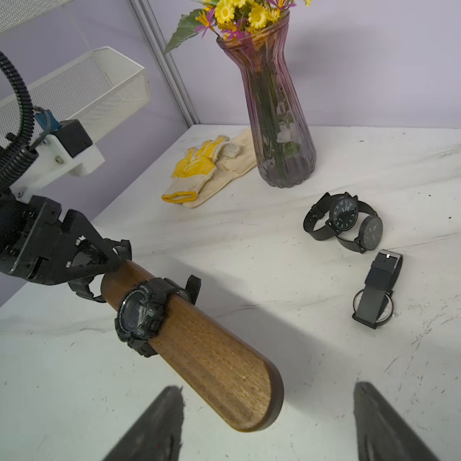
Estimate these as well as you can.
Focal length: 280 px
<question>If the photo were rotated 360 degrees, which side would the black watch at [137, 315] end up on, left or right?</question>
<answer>Left</answer>
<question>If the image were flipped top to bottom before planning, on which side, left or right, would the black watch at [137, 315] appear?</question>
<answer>Left</answer>
